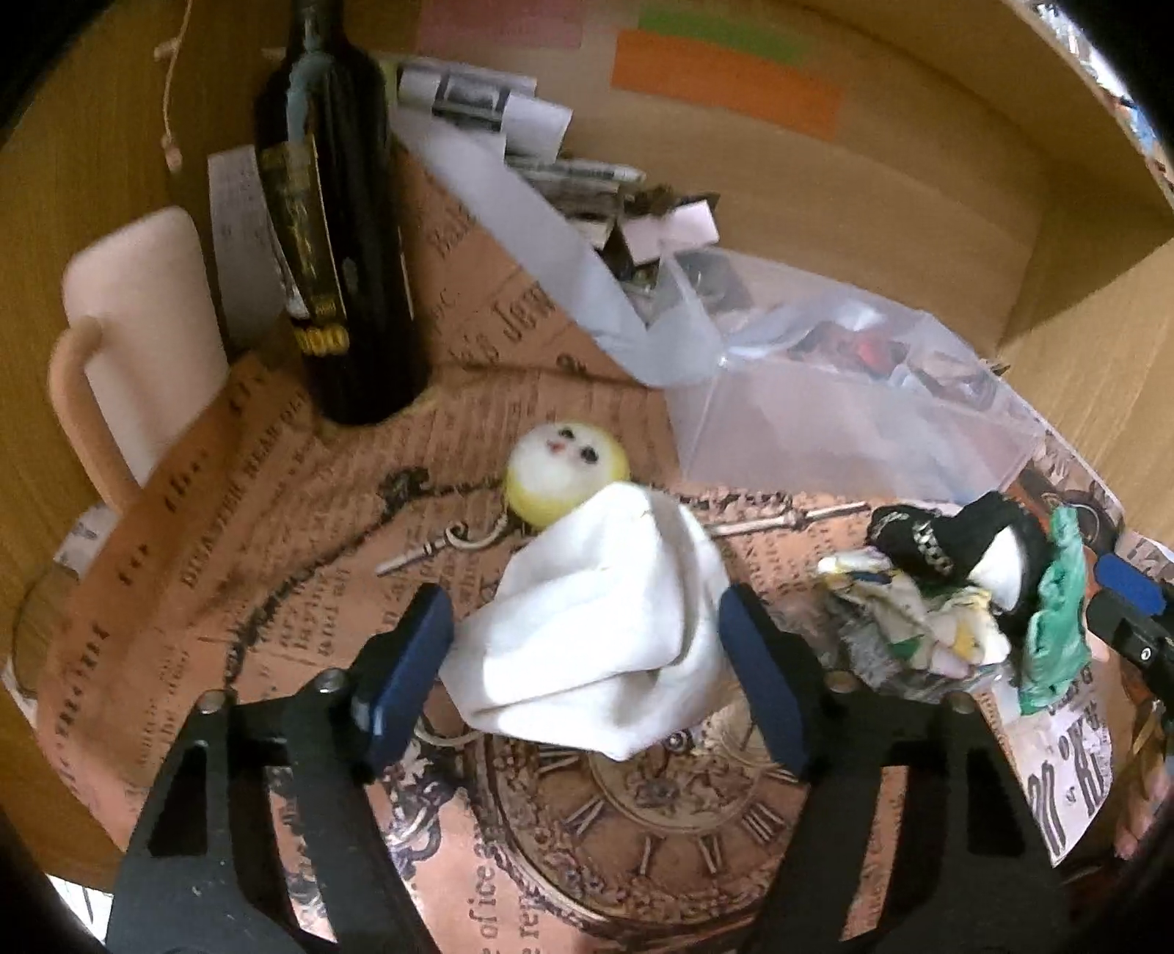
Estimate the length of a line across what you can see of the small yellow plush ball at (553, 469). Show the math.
Actual span ≈ 4.8 cm
Edge pixels: (504, 498), (612, 436)
Span in pixels = √((612 − 504)² + (498 − 436)²) = 125 px
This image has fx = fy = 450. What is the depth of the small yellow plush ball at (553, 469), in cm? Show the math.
Distance from the camera = focal length × actual span ÷ span in pixels = 450 × 4.8 ÷ 125 = 17.3 cm
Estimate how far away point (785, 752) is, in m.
0.063
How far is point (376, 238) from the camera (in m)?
0.183
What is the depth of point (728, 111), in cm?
27.7
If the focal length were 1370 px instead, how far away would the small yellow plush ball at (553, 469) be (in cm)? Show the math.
Distance from the camera = focal length × actual span ÷ span in pixels = 1370 × 4.8 ÷ 125 = 52.6 cm
